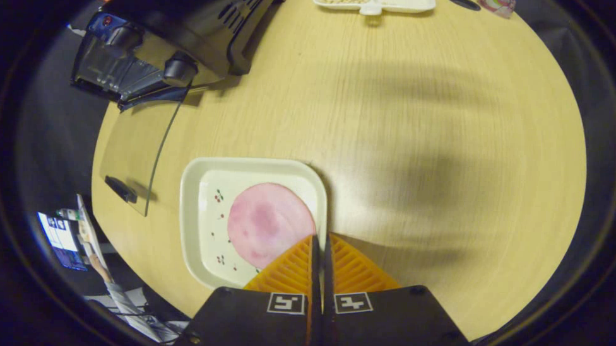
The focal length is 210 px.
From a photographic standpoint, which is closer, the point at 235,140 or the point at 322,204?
the point at 322,204

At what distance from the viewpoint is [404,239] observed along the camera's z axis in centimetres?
12.9

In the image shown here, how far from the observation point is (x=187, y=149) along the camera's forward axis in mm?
207

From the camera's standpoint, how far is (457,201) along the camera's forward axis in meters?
0.118

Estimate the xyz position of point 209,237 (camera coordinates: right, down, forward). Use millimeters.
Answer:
(-101, 76, 179)

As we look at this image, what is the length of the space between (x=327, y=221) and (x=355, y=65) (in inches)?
6.03

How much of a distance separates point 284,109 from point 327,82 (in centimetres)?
4.7

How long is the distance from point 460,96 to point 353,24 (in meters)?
0.143

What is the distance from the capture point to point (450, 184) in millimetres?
122

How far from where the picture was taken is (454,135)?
12.3 centimetres

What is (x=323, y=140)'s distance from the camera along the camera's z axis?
0.511 ft

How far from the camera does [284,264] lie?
10.8 centimetres

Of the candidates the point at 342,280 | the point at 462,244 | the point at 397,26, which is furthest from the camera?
the point at 397,26

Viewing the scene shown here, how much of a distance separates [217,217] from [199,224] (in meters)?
0.030

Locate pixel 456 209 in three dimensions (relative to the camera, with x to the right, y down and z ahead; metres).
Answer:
(0.109, 0.033, 0.118)

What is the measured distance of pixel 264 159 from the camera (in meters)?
0.152

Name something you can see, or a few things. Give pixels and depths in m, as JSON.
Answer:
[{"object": "cream square plate", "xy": [196, 205], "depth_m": 0.185}, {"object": "round pink slice", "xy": [269, 224], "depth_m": 0.152}]

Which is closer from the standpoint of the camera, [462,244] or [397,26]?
[462,244]
